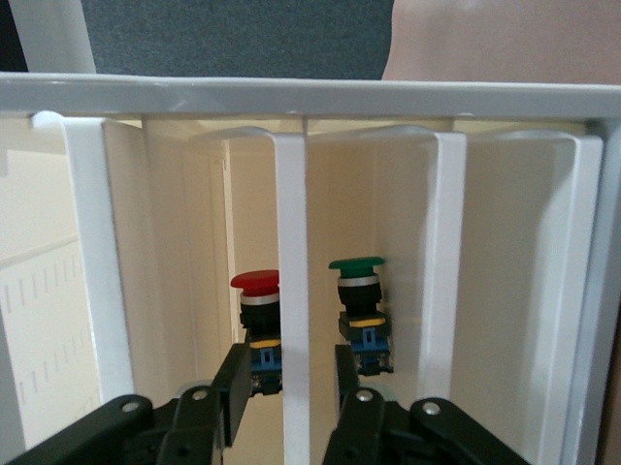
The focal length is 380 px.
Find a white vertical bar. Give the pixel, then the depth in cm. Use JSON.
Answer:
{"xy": [291, 291], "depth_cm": 15.7}

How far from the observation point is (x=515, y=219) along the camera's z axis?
0.21 meters

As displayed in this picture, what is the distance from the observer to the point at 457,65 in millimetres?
330

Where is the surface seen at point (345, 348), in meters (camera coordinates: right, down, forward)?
(0.013, 0.046, 0.156)

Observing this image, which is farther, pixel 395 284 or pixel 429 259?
pixel 395 284

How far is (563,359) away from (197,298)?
0.705ft

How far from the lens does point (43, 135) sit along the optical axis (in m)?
0.15

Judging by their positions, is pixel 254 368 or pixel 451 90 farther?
pixel 254 368

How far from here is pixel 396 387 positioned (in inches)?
9.19

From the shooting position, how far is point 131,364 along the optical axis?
5.22 inches

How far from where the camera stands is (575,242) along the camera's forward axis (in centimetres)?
17.4

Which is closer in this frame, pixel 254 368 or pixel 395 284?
pixel 254 368

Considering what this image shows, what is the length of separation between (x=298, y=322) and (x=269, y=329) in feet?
0.26

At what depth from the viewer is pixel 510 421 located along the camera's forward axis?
0.22 meters

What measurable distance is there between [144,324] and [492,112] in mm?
161

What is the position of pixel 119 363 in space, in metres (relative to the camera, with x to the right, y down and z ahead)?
(-0.068, 0.045, 0.131)

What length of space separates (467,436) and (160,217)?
0.15m

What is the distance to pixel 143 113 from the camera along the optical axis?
0.13 meters
